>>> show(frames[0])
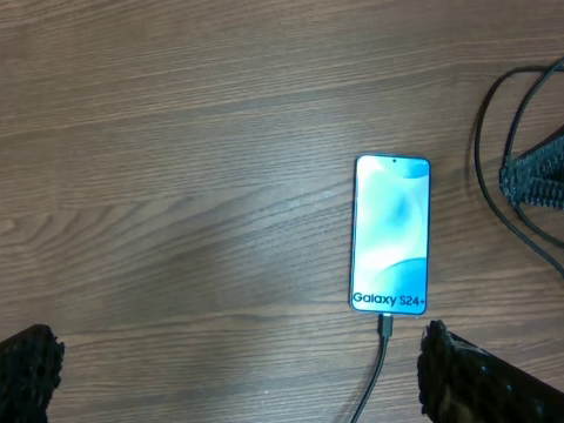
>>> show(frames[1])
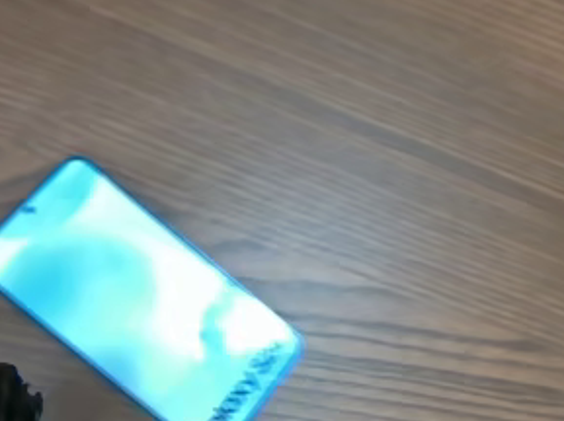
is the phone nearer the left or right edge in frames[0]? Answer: right
